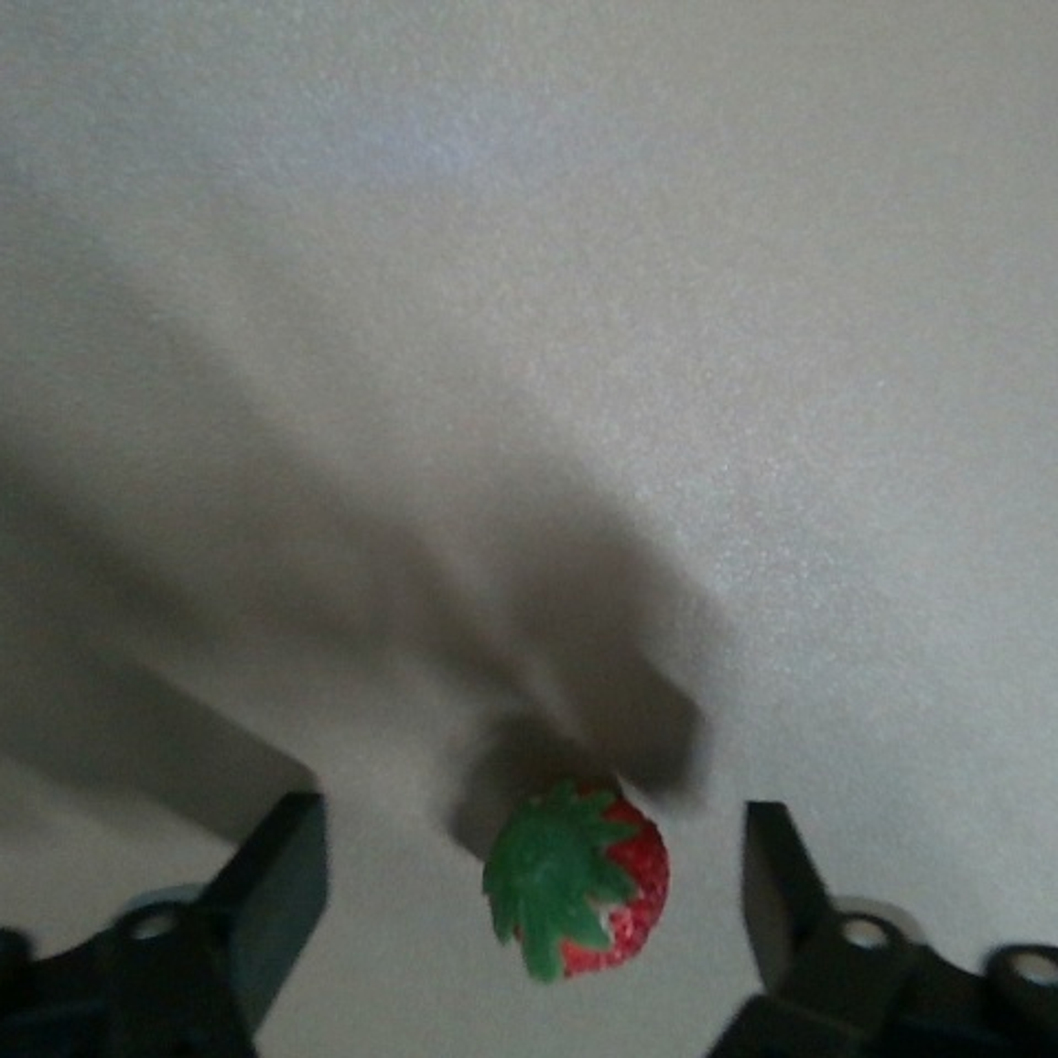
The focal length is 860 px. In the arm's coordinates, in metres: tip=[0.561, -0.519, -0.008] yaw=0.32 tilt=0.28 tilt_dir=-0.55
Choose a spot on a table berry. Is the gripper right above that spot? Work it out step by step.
Table berry: pixel (578, 880)
Where the gripper would land: (535, 861)
Error right in the picture ≈ 0.004 m
Error up in the picture ≈ 0.018 m (measured in the arm's xy plane; from this camera angle, the point appears below the landing spot)
Picture right, in the arm's axes = (cos(yaw), sin(yaw)) = (cos(0.32), sin(0.32)) = (0.949, 0.315)
Picture up, in the arm's axes = (-sin(yaw), cos(yaw)) = (-0.315, 0.949)
Move = error right · picture right + error up · picture up = 0.004 · (0.949, 0.315) + 0.018 · (-0.315, 0.949) = (-0.002, 0.018) m
New position = tip + move = (0.561, -0.519) + (-0.002, 0.018) = (0.559, -0.501) m
Distance to move = √((-0.002)² + 0.018²) = 0.018 m
Lined up (within 0.02 m)? 0.018 < 0.02, so yes
